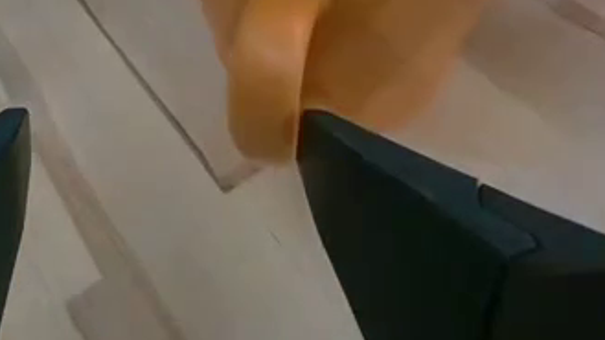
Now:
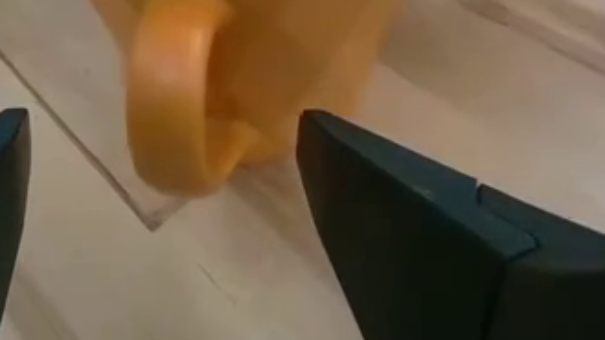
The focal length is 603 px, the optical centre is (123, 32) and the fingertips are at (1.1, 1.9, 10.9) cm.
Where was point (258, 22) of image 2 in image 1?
[351, 13]
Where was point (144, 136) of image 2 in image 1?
[243, 112]
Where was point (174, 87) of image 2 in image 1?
[276, 73]
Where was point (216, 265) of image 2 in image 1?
[283, 229]
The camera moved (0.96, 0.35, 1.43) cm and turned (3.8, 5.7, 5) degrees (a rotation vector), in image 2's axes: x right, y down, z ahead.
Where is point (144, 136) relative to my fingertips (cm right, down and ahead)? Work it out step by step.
Match in image 1: (243, 112)
Lens distortion: small
Corrected for the turn = (243, 112) rotated by (-3.8, -5.7, -5) degrees = (191, 143)
Parallax in x = 191 - 144 = 47 px
Pixels from centre = 191 - 123 = 68 px
Depth = (focal length * move right - pixels from centre * move ahead) / parallax = (603 * 0.96 - 68 * 1.43) / 47 = (578.88 - 97.24) / 47 = 481.64 / 47 = 10.2 cm
Right of the camera = (x - centre x) * depth / focal length = (144 - 123) * 10.2 / 603 = 0.4 cm
Down from the camera = (y - centre y) * depth / focal length = (136 - 32) * 10.2 / 603 = 1.8 cm
From the fingertips = (right, down, depth) - fingertips = (0.4, 1.8, 10.2) - (1.1, 1.9, 10.9) = (-0.7, -0.1, -0.7) cm
If I closed now, would that point be between the fingertips? yes
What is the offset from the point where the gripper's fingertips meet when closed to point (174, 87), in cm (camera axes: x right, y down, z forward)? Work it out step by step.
Match in image 1: (276, 73)
Lens distortion: small
Corrected for the turn = (276, 73) rotated by (-3.8, -5.7, -5) degrees = (219, 101)
Parallax in x = 219 - 174 = 45 px
Pixels from centre = 219 - 123 = 96 px
Depth = (focal length * move right - pixels from centre * move ahead) / parallax = (603 * 0.96 - 96 * 1.43) / 45 = (578.88 - 137.28) / 45 = 441.6 / 45 = 9.8 cm
Right of the camera = (x - centre x) * depth / focal length = (174 - 123) * 9.8 / 603 = 0.8 cm
Down from the camera = (y - centre y) * depth / focal length = (87 - 32) * 9.8 / 603 = 0.9 cm
From the fingertips = (right, down, depth) - fingertips = (0.8, 0.9, 9.8) - (1.1, 1.9, 10.9) = (-0.3, -1.0, -1.1) cm
If I closed now, would that point be between the fingertips? maybe
